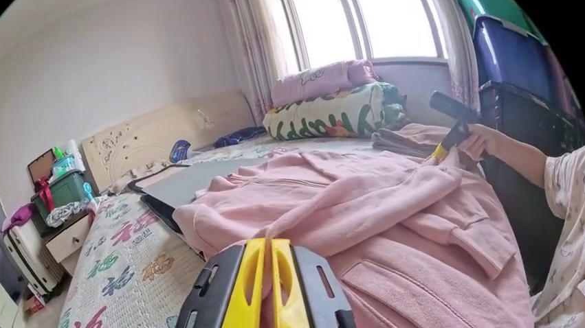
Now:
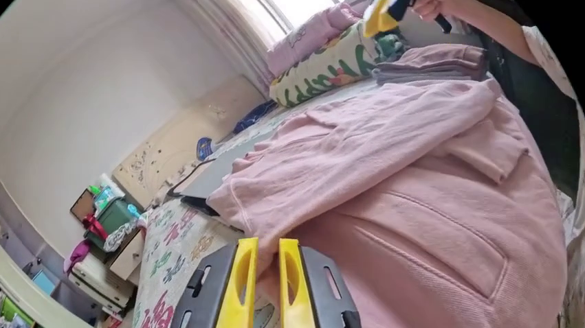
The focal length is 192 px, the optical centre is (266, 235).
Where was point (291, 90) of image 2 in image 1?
[285, 125]
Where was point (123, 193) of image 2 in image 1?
[84, 168]
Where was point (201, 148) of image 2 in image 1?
[177, 150]
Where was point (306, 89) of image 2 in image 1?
[300, 128]
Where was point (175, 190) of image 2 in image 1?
[137, 184]
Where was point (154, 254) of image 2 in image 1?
[97, 250]
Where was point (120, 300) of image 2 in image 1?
[47, 283]
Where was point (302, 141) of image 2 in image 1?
[296, 183]
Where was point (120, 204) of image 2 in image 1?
[77, 178]
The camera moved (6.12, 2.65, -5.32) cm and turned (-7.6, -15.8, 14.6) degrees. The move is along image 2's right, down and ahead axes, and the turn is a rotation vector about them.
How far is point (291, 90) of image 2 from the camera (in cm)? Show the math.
Match in image 1: (285, 125)
Lens distortion: too large to triangulate
Depth by eye ~ 133.7 cm
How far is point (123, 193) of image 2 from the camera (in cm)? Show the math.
Match in image 1: (84, 168)
Lens distortion: too large to triangulate
Depth by eye ~ 198.3 cm
